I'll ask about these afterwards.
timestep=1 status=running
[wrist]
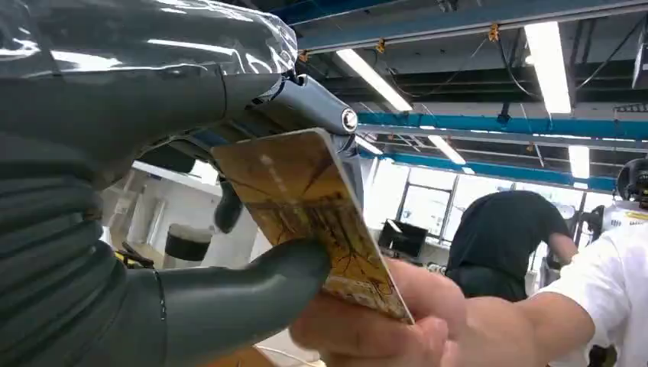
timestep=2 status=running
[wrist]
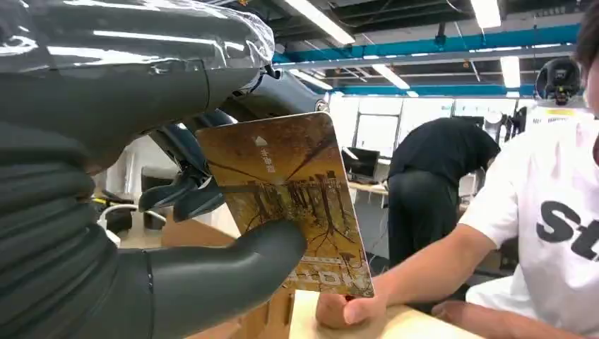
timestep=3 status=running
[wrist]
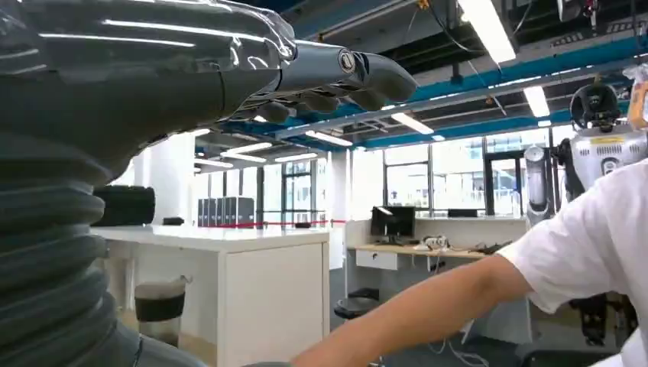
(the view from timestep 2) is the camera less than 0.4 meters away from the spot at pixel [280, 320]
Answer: Yes.
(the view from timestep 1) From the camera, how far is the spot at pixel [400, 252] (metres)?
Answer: About 2.73 meters.
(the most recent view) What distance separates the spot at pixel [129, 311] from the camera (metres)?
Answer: About 0.94 meters from the camera.
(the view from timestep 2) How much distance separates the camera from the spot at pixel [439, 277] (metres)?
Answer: The camera is 0.47 meters from the spot at pixel [439, 277].
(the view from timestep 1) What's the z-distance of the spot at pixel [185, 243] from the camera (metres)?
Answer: 0.65 meters.
